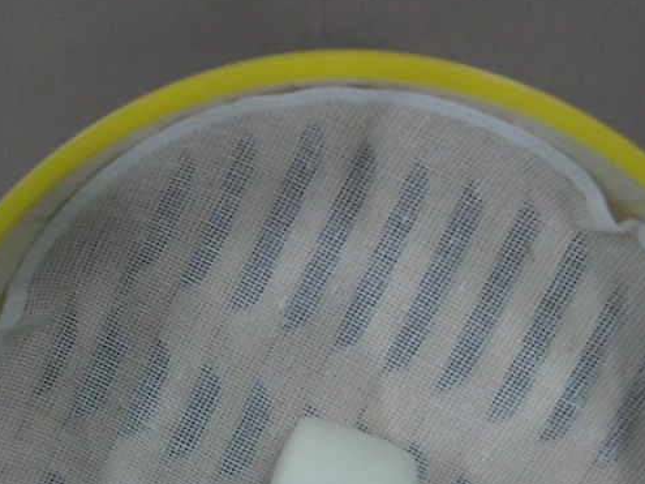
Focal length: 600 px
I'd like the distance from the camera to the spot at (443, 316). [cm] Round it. 17 cm
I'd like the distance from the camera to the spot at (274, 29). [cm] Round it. 19 cm
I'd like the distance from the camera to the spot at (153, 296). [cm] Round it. 17 cm
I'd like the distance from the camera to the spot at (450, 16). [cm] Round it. 19 cm
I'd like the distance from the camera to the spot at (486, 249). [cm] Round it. 17 cm
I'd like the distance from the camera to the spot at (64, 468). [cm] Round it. 17 cm
